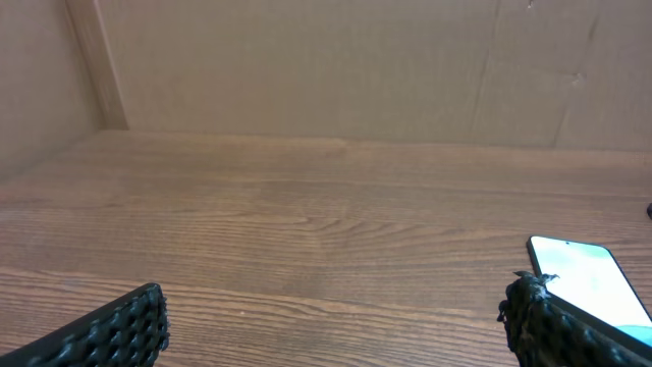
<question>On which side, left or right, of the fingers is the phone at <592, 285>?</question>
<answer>Right.</answer>
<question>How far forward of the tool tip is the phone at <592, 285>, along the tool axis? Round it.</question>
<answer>16 cm.</answer>
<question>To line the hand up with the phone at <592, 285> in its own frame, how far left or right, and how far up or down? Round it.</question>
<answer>Right by 24 cm and down by 14 cm.</answer>
